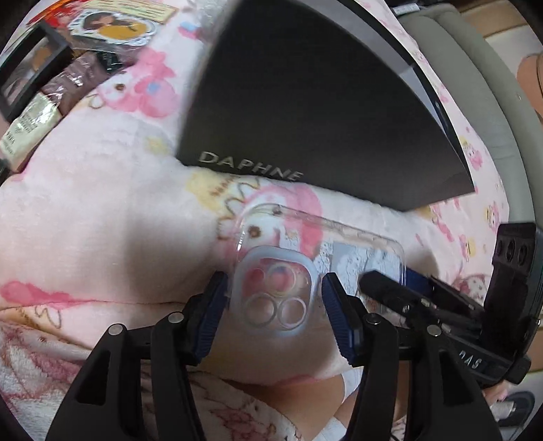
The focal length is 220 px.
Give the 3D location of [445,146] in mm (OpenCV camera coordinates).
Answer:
(128, -54, 111)

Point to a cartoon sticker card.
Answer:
(111, 26)

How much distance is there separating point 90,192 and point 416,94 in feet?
1.39

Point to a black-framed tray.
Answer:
[26,75]

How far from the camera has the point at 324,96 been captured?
0.263 feet

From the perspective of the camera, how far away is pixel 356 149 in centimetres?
11.8

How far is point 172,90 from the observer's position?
0.11 meters

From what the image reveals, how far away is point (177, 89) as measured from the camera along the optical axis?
0.11 meters

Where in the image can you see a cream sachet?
(30, 131)

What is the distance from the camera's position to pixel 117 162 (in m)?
0.08

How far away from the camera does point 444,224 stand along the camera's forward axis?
0.890 feet

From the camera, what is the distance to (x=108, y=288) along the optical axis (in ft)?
0.25

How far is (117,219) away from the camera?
7.9cm

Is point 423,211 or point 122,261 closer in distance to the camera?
point 122,261

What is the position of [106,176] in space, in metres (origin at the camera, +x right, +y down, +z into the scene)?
(-0.079, -0.021, 0.079)

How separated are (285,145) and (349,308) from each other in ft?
0.29

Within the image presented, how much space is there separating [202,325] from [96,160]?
91mm

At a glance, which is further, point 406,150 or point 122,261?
point 406,150

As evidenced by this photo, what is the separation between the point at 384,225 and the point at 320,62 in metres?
0.17

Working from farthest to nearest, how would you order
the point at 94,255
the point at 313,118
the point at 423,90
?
the point at 423,90 > the point at 313,118 > the point at 94,255

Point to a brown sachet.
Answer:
(76, 81)
